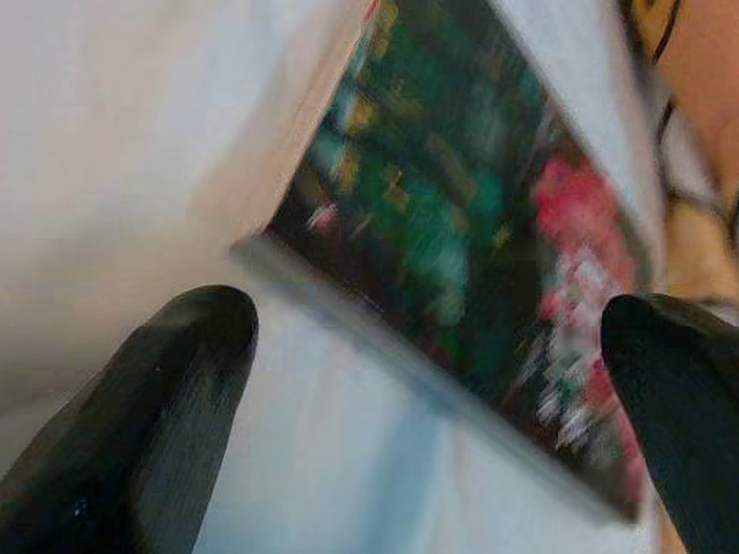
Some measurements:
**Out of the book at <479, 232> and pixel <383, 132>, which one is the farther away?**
book at <479, 232>

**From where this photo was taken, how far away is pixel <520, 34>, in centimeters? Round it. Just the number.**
23

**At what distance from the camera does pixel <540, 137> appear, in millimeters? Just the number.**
210

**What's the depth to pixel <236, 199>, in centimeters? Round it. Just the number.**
12

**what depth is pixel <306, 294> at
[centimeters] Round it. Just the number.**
13

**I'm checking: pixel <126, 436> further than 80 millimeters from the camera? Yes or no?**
No.

